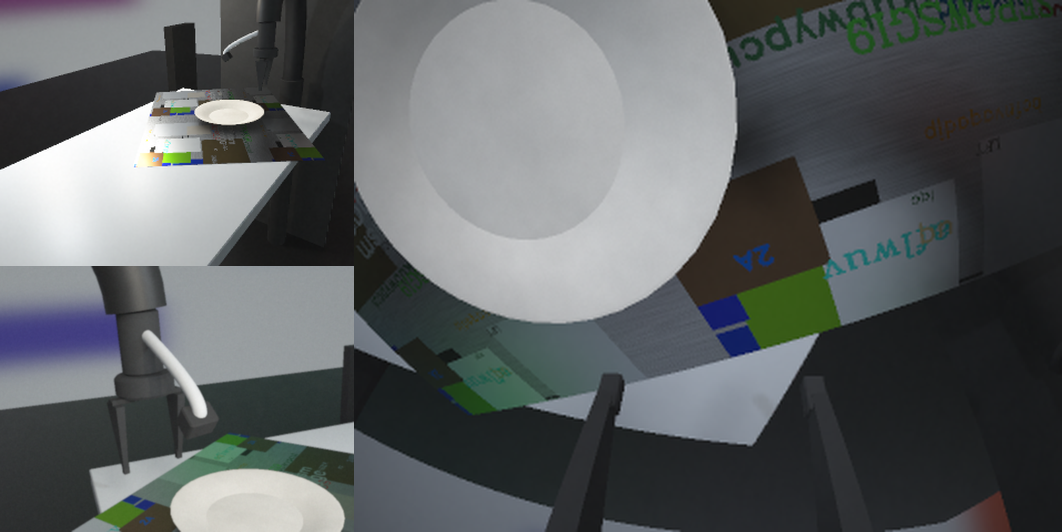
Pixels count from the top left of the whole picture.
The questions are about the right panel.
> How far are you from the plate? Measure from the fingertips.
13.5 centimeters
